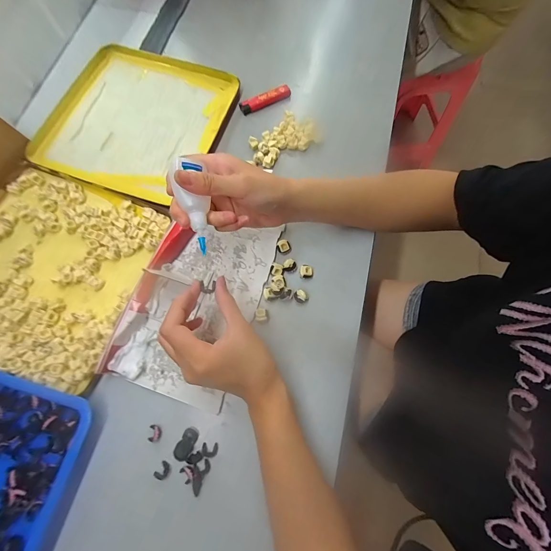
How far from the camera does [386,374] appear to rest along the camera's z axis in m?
0.434

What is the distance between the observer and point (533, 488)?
19.3 centimetres

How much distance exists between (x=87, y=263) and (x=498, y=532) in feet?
1.501

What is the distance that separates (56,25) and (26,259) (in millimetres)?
379

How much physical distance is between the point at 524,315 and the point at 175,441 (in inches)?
13.86

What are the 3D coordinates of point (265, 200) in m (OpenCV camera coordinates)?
(-0.009, -0.072, 0.264)

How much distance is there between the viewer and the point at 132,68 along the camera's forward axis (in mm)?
434

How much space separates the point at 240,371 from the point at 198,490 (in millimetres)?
141

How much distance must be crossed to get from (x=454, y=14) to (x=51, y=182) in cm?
90.8

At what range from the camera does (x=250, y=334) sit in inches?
10.15

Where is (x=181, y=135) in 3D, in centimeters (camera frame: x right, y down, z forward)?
(-13.8, -20.6, 40.4)

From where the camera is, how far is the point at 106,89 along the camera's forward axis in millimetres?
422

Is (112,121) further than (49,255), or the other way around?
(112,121)

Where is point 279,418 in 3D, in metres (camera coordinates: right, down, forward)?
(0.004, 0.129, 0.248)

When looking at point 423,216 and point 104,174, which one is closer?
point 423,216

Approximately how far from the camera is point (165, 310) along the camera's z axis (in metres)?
0.324

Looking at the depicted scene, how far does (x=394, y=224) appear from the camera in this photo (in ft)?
1.107

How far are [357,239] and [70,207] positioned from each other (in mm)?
372

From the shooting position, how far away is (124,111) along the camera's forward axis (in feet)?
1.366

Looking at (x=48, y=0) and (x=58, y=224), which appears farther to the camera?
(x=48, y=0)

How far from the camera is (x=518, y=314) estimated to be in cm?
24.6

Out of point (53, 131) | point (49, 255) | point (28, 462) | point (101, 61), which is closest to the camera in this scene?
point (28, 462)

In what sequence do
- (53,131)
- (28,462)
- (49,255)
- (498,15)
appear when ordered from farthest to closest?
(498,15) > (53,131) > (49,255) > (28,462)
